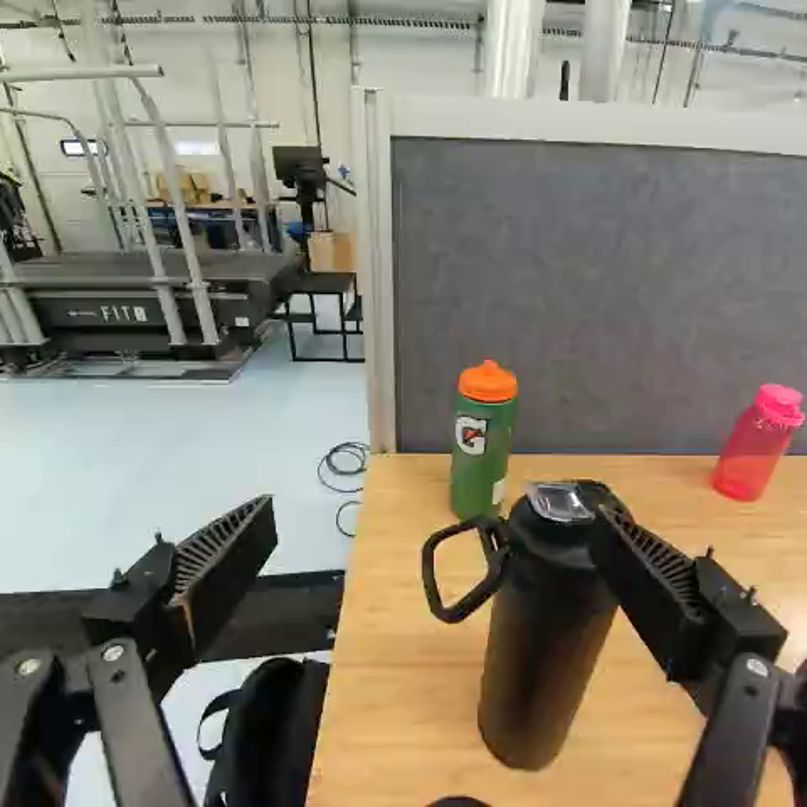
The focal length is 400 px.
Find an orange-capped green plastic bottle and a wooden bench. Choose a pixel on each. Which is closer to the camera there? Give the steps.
Orange-capped green plastic bottle: pixel (483, 479), depth ≈ 50.2 cm
Wooden bench: pixel (392, 631), depth ≈ 40.3 cm
Comparison: 40.3 < 50.2
Closer to the camera: wooden bench
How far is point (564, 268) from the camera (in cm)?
56.6
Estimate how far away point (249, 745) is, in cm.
56.1
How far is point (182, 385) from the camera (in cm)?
241.1
